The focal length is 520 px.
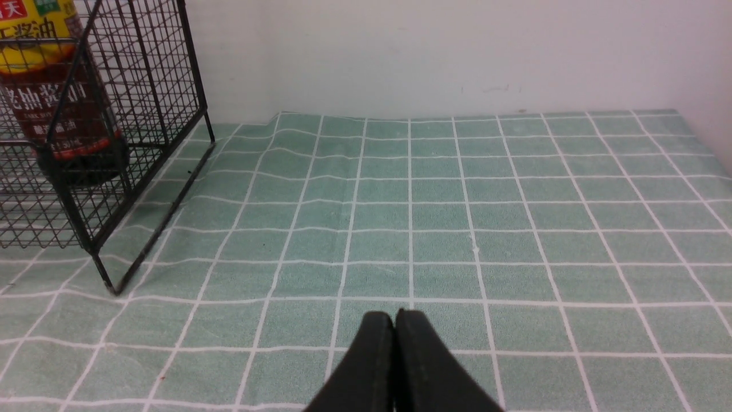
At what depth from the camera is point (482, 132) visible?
1.759 feet

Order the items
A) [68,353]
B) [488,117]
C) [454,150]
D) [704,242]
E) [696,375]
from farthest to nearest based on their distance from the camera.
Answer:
[488,117] > [454,150] > [704,242] > [68,353] > [696,375]

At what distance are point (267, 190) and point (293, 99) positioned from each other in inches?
5.90

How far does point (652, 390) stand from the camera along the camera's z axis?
0.28 meters

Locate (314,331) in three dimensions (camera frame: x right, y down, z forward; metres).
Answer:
(-0.039, 0.072, 0.324)

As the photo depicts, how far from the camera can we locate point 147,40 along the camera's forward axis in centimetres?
44.3

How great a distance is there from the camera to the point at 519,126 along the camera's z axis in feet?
1.78

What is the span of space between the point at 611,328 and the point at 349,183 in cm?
24.6

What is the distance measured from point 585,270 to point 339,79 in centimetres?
32.7

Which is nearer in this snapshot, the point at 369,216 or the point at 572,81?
the point at 369,216

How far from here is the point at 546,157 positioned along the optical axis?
48.7 centimetres

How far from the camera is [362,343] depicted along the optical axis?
0.320 feet

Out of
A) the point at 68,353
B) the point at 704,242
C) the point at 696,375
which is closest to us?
the point at 696,375

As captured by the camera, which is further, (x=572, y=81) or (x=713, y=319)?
(x=572, y=81)

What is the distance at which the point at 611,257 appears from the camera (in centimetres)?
36.8

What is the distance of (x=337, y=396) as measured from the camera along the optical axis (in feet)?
0.26

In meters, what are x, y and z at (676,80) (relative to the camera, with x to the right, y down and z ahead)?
(0.310, -0.140, 0.539)

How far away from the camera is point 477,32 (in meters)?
0.52

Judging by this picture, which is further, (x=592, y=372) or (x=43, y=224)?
(x=43, y=224)

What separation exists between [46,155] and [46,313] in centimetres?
11.6

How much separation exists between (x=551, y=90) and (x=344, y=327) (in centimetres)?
36.8

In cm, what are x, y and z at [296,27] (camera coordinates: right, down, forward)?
(-8.1, -19.0, 52.4)

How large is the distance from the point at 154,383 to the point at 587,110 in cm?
49.0
